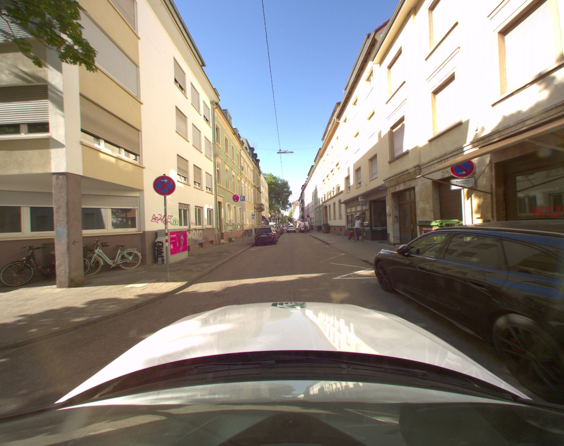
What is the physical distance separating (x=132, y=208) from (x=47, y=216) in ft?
7.67

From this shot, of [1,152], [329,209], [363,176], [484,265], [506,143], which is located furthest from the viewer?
[329,209]

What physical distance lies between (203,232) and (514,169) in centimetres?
1504

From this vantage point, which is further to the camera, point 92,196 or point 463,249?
point 92,196

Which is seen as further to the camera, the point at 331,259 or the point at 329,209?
the point at 329,209

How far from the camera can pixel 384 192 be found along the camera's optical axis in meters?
12.6

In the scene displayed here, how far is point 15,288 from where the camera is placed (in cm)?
585

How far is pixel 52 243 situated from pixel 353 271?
9879 mm

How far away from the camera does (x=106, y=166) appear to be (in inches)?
273

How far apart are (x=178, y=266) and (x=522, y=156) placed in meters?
11.3

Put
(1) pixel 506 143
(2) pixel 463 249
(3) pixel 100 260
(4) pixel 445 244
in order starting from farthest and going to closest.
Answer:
(3) pixel 100 260 > (1) pixel 506 143 > (4) pixel 445 244 > (2) pixel 463 249

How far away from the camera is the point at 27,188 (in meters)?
6.65

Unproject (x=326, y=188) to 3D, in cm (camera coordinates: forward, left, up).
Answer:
(3036, -589, 472)

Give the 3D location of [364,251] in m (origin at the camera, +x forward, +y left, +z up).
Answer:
(10.78, -3.99, -1.50)

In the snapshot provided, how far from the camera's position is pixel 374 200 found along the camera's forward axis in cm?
1469

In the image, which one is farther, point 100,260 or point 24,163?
point 100,260

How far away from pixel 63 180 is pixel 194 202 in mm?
7742

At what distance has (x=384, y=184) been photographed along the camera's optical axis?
39.9 ft

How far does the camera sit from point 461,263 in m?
2.64

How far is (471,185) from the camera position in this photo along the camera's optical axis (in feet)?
21.1

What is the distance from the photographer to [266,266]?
8.02 metres

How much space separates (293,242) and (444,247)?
15.2 metres

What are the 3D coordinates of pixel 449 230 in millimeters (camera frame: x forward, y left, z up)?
(3067, -2381, -132)
